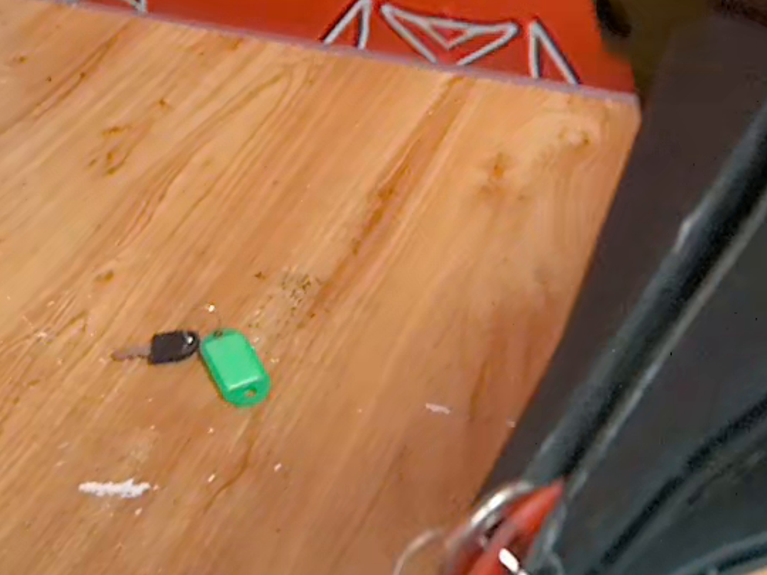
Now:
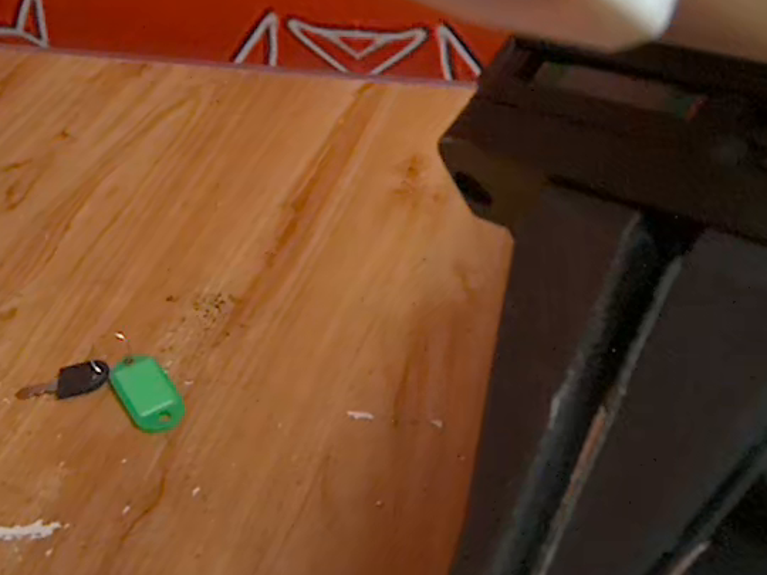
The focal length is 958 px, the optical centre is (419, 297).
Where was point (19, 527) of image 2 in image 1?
[110, 484]
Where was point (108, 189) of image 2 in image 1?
[203, 161]
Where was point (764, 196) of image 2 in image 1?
moved
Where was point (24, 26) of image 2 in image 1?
out of view
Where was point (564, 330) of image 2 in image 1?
moved
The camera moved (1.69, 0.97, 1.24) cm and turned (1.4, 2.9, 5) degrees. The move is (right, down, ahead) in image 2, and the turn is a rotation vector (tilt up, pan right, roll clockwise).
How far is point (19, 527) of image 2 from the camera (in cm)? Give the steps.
In image 1: (110, 484)
Lens distortion: small, but non-square pixels can throw off triangulation
Estimated depth: about 37.5 cm
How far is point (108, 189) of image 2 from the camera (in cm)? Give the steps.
In image 1: (203, 161)
Lens distortion: small, but non-square pixels can throw off triangulation
Estimated depth: about 56.3 cm
